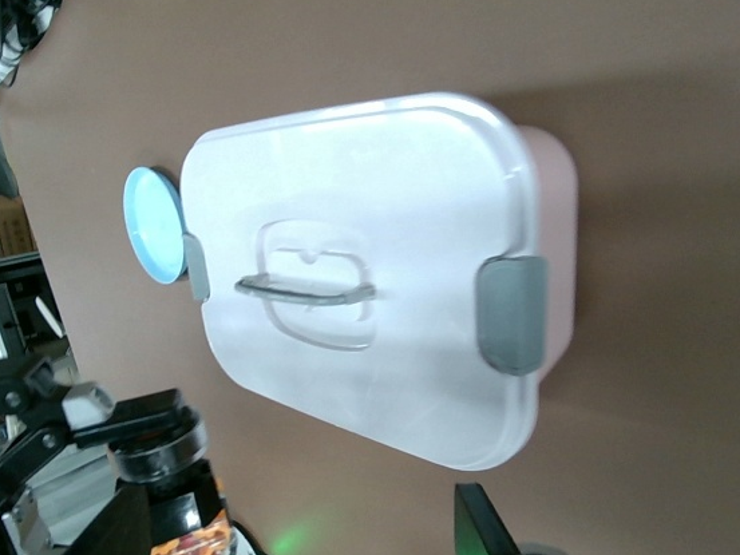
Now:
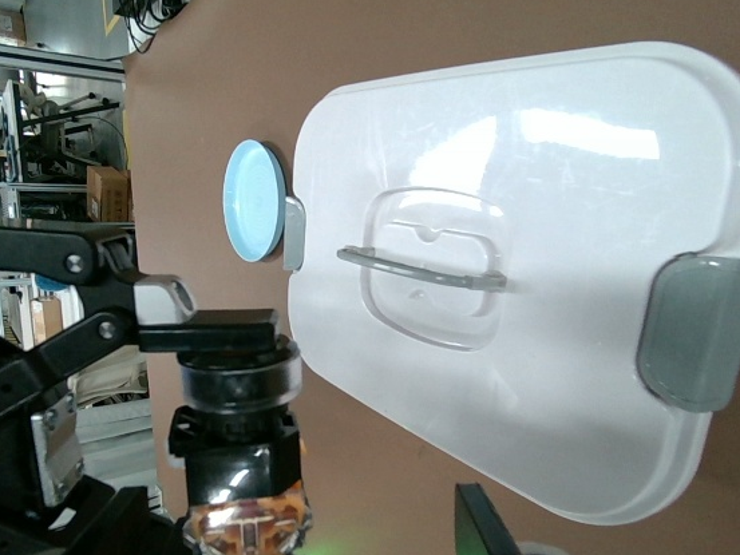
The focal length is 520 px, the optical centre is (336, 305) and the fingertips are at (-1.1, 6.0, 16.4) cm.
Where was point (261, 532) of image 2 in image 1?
out of view
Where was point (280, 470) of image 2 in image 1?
[205, 506]
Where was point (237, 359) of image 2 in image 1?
[154, 439]
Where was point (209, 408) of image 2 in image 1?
[141, 480]
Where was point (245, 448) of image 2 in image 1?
[174, 500]
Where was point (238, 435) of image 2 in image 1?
[167, 492]
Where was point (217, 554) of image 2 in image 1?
out of view
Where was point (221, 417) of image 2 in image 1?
[151, 484]
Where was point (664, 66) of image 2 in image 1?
[448, 115]
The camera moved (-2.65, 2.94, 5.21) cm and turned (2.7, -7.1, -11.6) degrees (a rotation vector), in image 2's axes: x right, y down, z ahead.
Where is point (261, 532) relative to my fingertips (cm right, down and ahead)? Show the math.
Same point in image 1: out of view, so can't triangulate
Depth ≈ 18.3 cm
Right of the camera = (x − centre x) × depth ÷ focal length = (261 − 336) × 18.3 ÷ 520 = -2.6 cm
Down from the camera = (y − centre y) × depth ÷ focal length = (532 − 305) × 18.3 ÷ 520 = 8.0 cm
Offset = (right, down, depth) − fingertips = (-2.6, 8.0, 18.3) − (-1.1, 6.0, 16.4) = (-1.5, 2.0, 1.9) cm
Would closing now pinch that exact spot? no
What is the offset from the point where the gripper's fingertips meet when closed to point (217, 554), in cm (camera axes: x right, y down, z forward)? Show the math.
Same point in image 1: out of view, so can't triangulate
Depth ≈ 18.6 cm
Right of the camera = (x − centre x) × depth ÷ focal length = (217 − 336) × 18.6 ÷ 520 = -4.3 cm
Down from the camera = (y − centre y) × depth ÷ focal length = (554 − 305) × 18.6 ÷ 520 = 8.9 cm
Offset = (right, down, depth) − fingertips = (-4.3, 8.9, 18.6) − (-1.1, 6.0, 16.4) = (-3.2, 2.9, 2.2) cm
Would closing now pinch that exact spot? no
